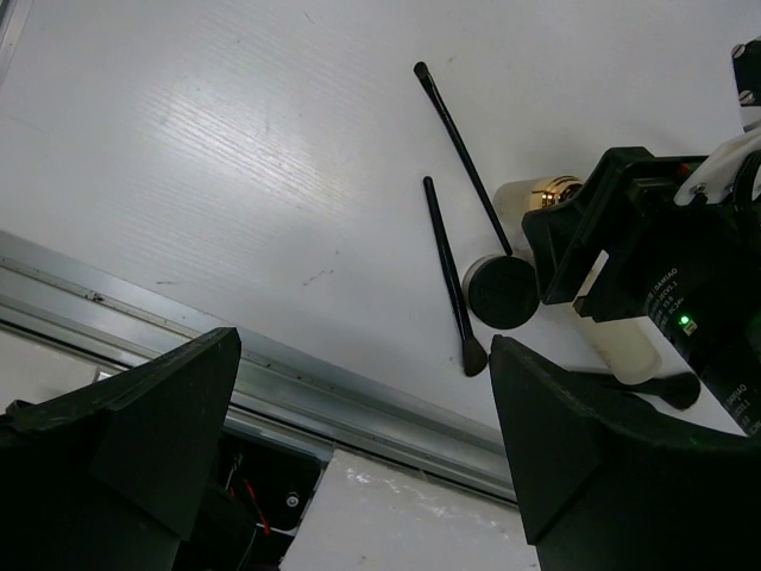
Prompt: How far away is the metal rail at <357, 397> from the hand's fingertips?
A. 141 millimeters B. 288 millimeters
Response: B

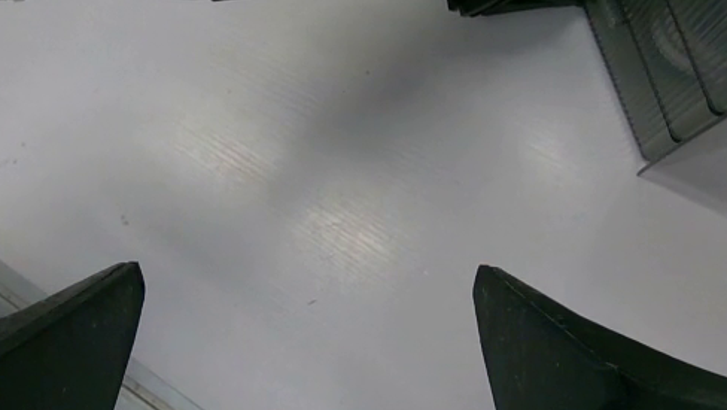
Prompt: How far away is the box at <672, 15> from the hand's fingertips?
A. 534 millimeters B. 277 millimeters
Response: B

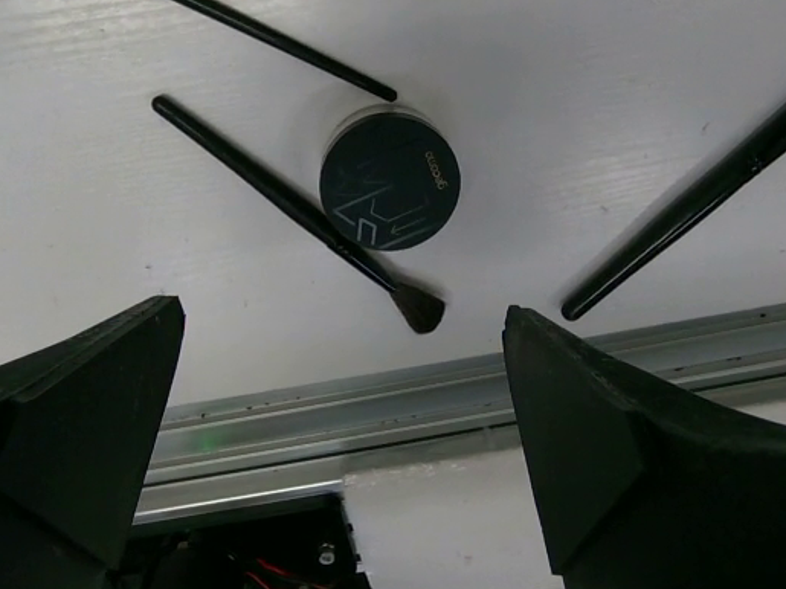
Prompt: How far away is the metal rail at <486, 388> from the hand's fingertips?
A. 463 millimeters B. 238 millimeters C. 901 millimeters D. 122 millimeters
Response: B

